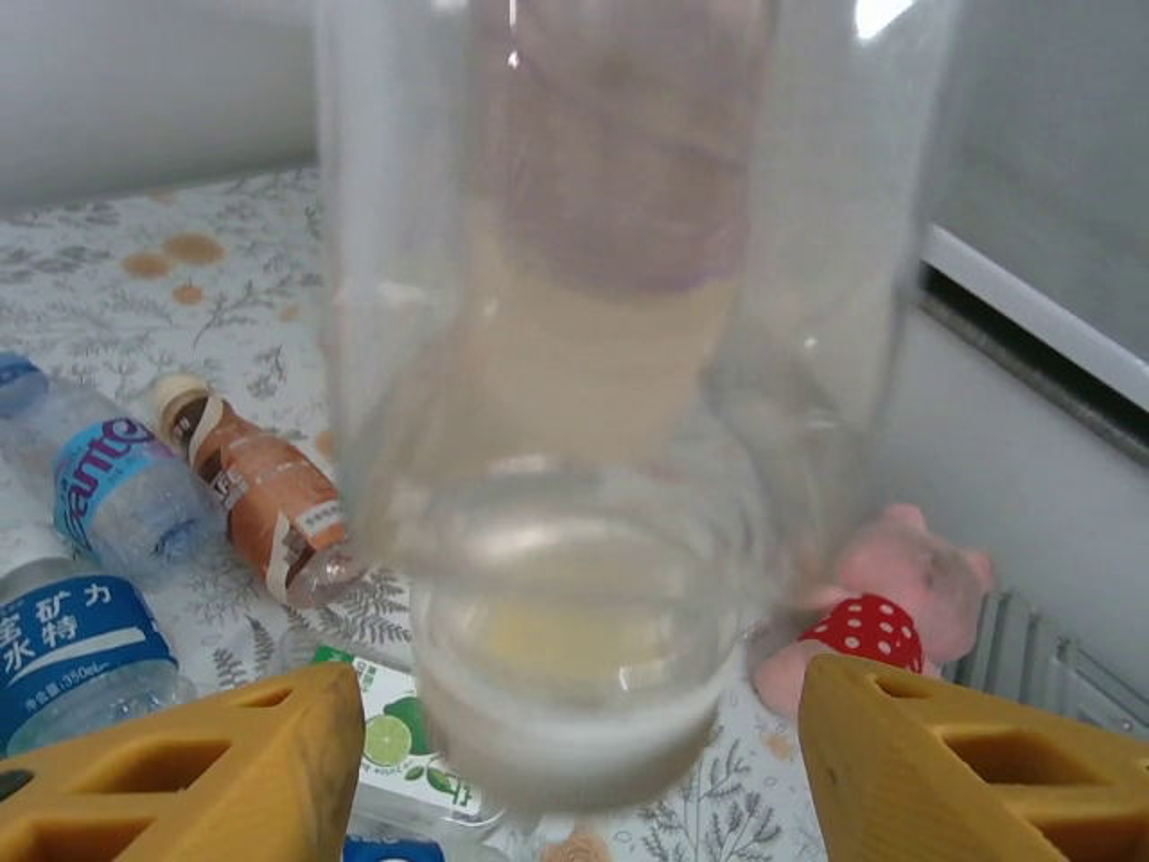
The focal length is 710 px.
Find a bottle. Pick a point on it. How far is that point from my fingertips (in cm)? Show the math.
Where the fingertips would meet: at (581, 694), depth ≈ 9.3 cm
Bottle: at (121, 494), depth ≈ 31.4 cm
Ahead = object depth - fingertip depth = 31.4 - 9.3 = 22.1 cm
Right of the fingertips ≈ -20.1 cm
Down from the fingertips ≈ -0.7 cm
Straight-line distance = √(ahead² + right² + down²) = √(22.1² + (-20.1)² + (-0.7)²) = 29.9 cm
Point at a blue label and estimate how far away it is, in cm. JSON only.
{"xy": [74, 629], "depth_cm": 27.2}
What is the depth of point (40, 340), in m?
0.428
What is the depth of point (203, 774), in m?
0.064
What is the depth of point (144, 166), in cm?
59.9
